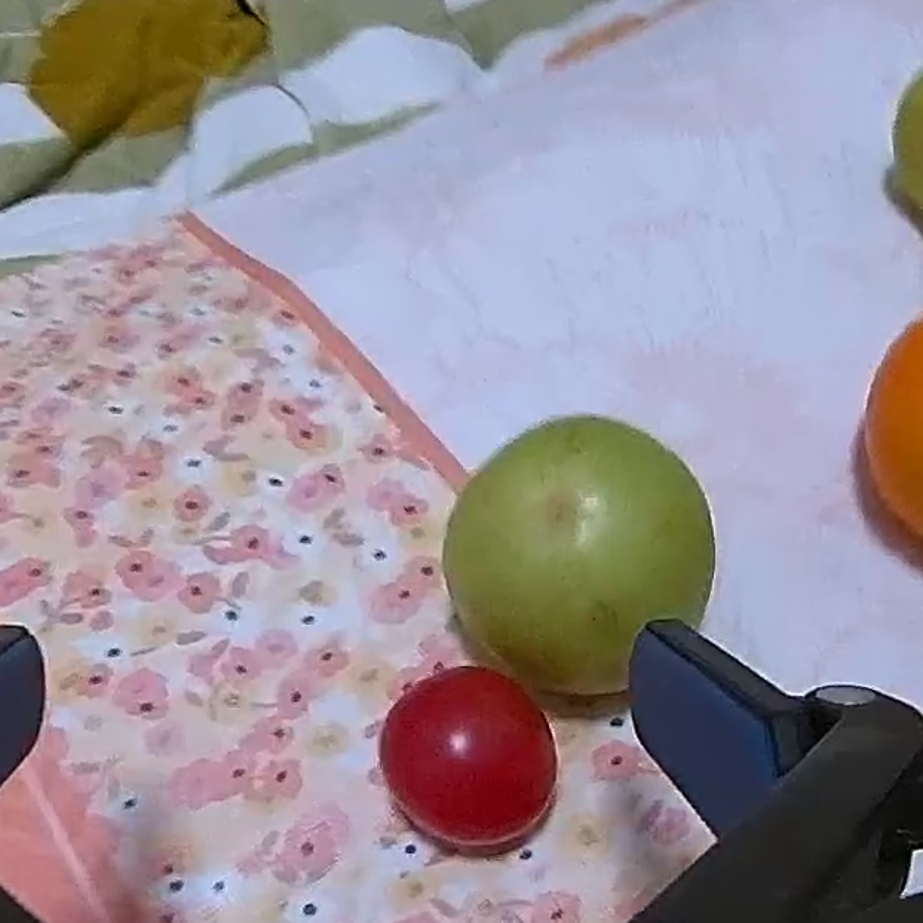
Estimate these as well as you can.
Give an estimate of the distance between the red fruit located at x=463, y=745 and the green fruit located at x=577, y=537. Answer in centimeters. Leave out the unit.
4.1
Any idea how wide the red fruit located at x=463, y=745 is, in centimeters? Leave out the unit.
3.1
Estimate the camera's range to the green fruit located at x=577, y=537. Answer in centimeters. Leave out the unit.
18.9
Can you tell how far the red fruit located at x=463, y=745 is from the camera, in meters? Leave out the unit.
0.187
